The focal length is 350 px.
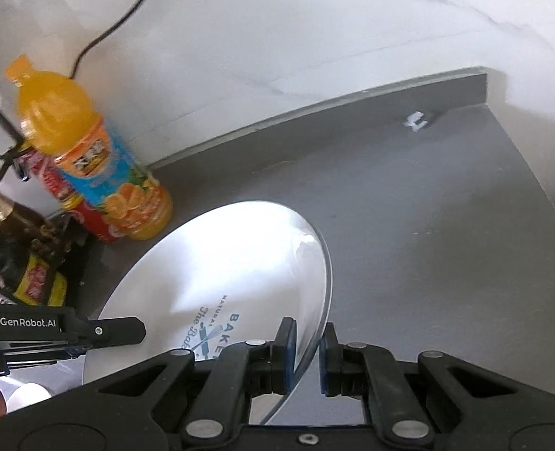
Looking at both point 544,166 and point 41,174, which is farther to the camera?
point 544,166

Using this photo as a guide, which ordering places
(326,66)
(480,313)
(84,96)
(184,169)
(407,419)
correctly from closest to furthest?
(407,419), (480,313), (84,96), (326,66), (184,169)

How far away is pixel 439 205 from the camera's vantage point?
1.027ft

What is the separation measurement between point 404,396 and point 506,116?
1.574 feet

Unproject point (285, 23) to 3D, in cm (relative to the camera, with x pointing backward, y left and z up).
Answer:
(-31.4, -0.4, 20.5)

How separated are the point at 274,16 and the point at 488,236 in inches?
11.64

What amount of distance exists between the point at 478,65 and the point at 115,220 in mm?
478

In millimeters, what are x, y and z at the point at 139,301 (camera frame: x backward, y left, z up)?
(-206, 88, -47)

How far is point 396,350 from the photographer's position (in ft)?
0.831

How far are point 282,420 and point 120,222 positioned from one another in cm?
29.5

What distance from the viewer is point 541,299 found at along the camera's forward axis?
225 mm

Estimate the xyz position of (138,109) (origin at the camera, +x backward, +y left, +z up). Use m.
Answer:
(-0.385, 0.169, 0.140)

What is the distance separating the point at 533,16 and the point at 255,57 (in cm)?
33.3

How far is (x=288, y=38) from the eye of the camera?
0.327m

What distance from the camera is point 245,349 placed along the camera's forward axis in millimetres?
94

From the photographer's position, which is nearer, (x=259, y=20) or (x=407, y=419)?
(x=407, y=419)

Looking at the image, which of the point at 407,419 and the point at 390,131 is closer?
the point at 407,419

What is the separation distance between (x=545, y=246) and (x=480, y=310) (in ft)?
0.303

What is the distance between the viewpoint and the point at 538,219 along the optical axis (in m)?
0.263

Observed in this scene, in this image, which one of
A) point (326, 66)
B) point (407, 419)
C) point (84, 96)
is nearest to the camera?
point (407, 419)

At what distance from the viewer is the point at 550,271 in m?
0.234

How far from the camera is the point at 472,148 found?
0.337 metres

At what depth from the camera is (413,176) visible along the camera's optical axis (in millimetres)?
344
